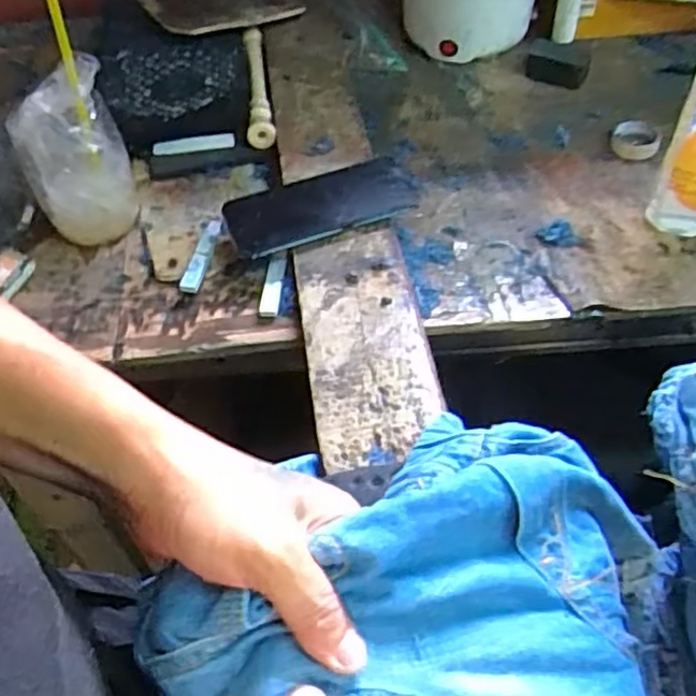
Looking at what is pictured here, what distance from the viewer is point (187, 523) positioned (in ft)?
0.946

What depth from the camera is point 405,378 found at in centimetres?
51.3

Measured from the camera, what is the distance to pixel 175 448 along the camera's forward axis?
1.012 ft

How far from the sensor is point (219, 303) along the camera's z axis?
60.1cm

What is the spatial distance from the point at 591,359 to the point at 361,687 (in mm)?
695

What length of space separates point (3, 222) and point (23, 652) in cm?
52.3

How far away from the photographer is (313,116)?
2.384 feet

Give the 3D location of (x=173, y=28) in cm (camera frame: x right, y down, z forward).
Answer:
(-21.0, -38.4, 82.8)

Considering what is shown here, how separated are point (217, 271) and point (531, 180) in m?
0.326

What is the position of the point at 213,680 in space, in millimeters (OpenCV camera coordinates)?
(-57, 140, 291)

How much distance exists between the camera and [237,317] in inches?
23.12

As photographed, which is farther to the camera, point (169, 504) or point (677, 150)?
point (677, 150)

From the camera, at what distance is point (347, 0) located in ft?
2.920

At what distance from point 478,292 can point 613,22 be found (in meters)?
0.481

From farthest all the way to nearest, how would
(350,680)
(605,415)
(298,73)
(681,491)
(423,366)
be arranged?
(605,415), (298,73), (423,366), (681,491), (350,680)

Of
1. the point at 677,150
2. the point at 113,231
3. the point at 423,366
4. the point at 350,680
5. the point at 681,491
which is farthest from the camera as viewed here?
the point at 113,231

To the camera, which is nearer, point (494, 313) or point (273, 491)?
point (273, 491)

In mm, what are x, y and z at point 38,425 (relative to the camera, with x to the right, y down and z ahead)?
(-139, 35, 310)

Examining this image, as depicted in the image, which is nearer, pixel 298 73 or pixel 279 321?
pixel 279 321

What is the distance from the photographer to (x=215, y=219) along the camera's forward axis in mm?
659

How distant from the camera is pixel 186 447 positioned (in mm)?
311

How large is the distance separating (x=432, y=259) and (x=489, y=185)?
0.129m

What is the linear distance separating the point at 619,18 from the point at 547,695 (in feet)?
2.626
